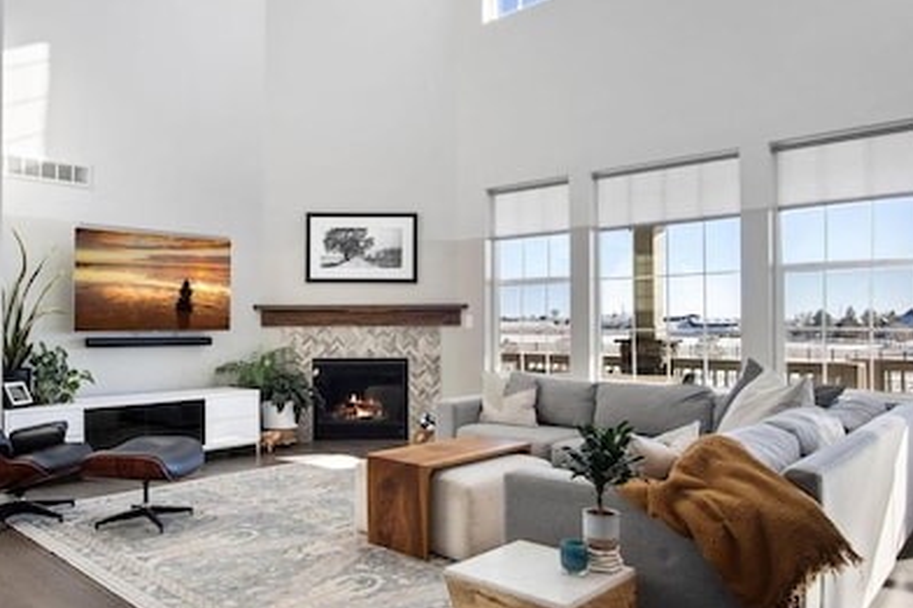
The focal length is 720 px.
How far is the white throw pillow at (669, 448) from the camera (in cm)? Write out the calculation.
Edges: (631, 453), (700, 436)
True size ≈ 23.7 cm
Size in pixels = sqrt((700 - 631)^2 + (453 - 436)^2) = 71 px
Distance = focal length * true size / size in pixels = 720 * 23.7 / 71 = 240.3 cm
